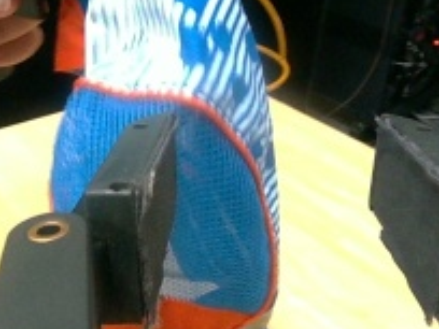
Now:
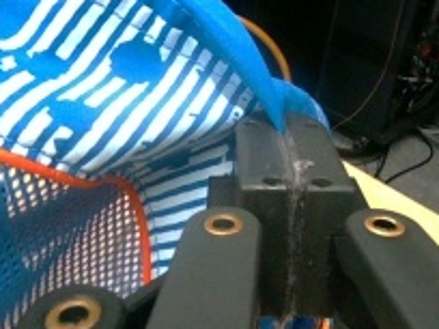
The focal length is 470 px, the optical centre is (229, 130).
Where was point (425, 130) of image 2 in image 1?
[420, 115]
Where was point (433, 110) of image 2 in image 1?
[429, 95]
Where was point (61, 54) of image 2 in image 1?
moved
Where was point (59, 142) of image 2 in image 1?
moved
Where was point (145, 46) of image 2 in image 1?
moved
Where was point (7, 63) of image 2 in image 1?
moved
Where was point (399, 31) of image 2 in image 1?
[392, 14]
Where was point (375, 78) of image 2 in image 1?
[370, 63]
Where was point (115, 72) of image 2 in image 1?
moved
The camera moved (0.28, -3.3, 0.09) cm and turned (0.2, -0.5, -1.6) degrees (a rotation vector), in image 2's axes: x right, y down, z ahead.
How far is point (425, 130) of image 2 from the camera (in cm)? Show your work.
Match in image 1: (420, 115)
Lens distortion: small
Without the rotation = (420, 115) rotated by (-0.2, 0.5, 1.6) degrees = (425, 122)
Shift in y = 122 − 130 = -8 px, too small to triangulate
Estimated depth ≈ 210.5 cm
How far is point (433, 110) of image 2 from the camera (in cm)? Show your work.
Match in image 1: (429, 95)
Lens distortion: small
Without the rotation = (429, 95) rotated by (-0.2, 0.5, 1.6) degrees = (435, 102)
Shift in y = 102 − 110 = -8 px, too small to triangulate
Estimated depth ≈ 209.9 cm
